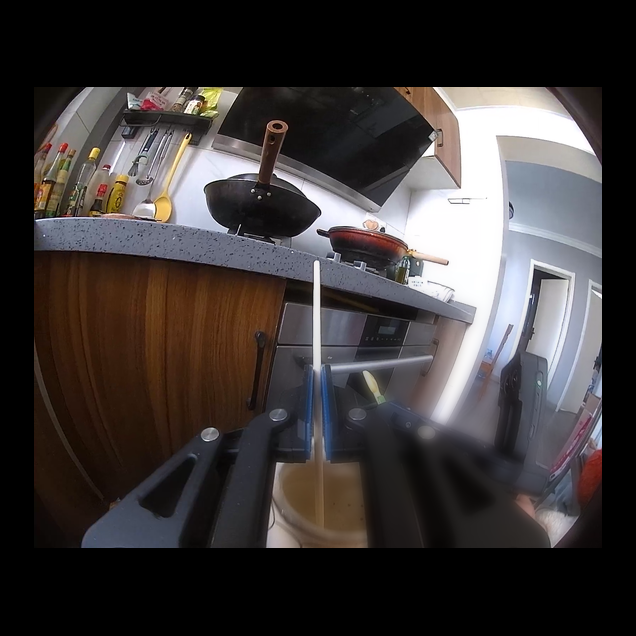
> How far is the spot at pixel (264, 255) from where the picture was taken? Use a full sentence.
The range from the camera to the spot at pixel (264, 255) is 285 mm.
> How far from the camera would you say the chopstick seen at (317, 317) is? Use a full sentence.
From the viewpoint of this photo, the chopstick seen at (317, 317) is 150 mm away.
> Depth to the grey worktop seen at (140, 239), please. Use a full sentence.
The camera's distance to the grey worktop seen at (140, 239) comes out to 187 mm.
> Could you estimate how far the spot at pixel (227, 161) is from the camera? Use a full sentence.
The camera's distance to the spot at pixel (227, 161) comes out to 649 mm.
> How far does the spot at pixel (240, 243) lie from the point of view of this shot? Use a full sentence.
From where the picture was taken, the spot at pixel (240, 243) is about 261 mm away.
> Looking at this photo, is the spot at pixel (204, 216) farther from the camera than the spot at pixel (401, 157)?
no
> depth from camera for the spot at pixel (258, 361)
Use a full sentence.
In camera coordinates, the spot at pixel (258, 361) has a depth of 339 mm.
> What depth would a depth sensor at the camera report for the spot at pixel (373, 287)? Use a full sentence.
The spot at pixel (373, 287) appears at a camera distance of 418 mm.
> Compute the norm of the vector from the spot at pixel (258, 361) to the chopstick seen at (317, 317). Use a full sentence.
From the spot at pixel (258, 361) to the chopstick seen at (317, 317) it is 222 mm.
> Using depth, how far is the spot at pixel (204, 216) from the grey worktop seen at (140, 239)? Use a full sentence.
Taking depth into account, the spot at pixel (204, 216) and the grey worktop seen at (140, 239) are 617 mm apart.
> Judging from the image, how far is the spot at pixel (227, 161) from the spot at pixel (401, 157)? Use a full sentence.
The distance from the spot at pixel (227, 161) to the spot at pixel (401, 157) is 820 mm.
